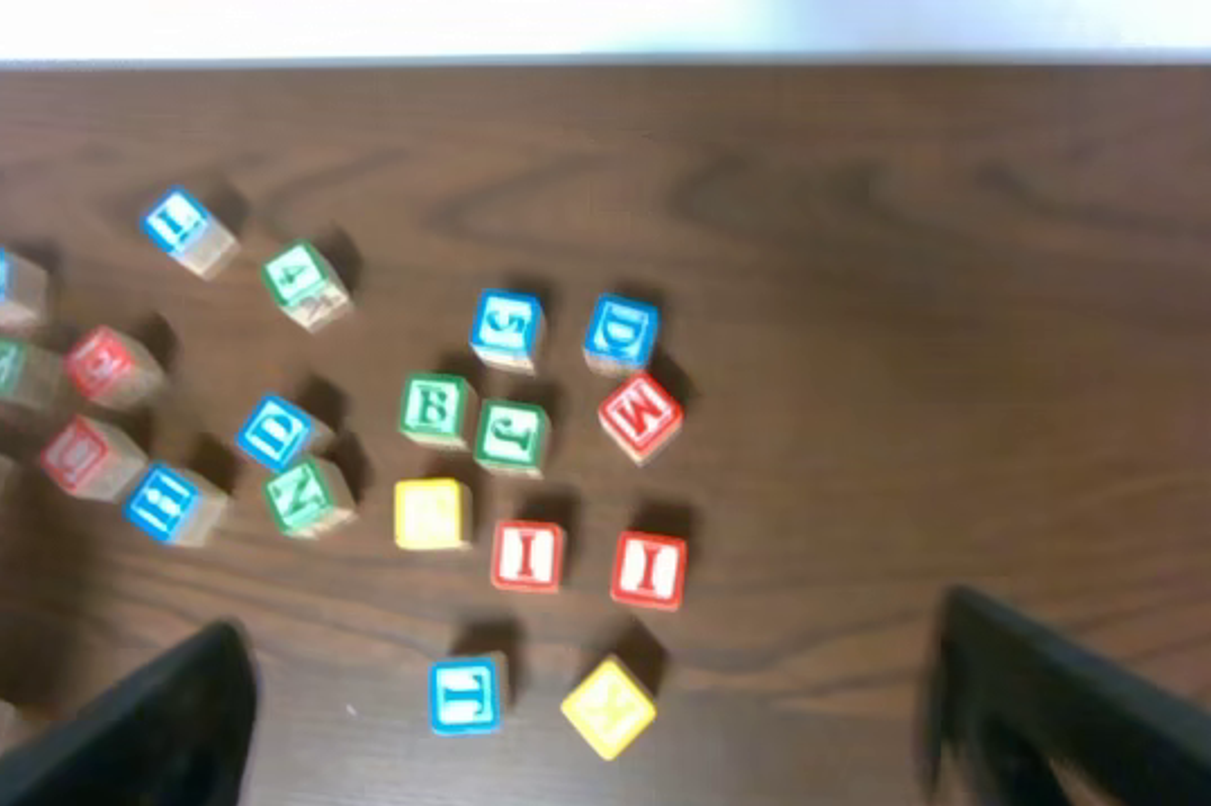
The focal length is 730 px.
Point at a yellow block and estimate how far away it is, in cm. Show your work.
Location: (428, 496)
Edge pixels: (432, 480), (432, 548)
Size in pixels = 548 - 480 = 68 px
True size: about 3.2 cm
Depth = focal length * true size / size in pixels = 730 * 3.2 / 68 = 34.4 cm
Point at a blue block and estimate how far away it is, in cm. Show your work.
Location: (462, 676)
Edge pixels: (465, 658), (465, 732)
Size in pixels = 732 - 658 = 74 px
True size: about 3.2 cm
Depth = focal length * true size / size in pixels = 730 * 3.2 / 74 = 31.6 cm
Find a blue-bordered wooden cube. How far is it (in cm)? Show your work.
Location: (507, 329)
Edge pixels: (500, 368), (516, 293)
Size in pixels = sqrt((516 - 500)^2 + (368 - 293)^2) = 77 px
True size: about 3.9 cm
Depth = focal length * true size / size in pixels = 730 * 3.9 / 77 = 37.0 cm
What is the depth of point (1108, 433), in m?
0.358
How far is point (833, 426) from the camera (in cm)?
37.1
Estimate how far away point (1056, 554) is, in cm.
34.7
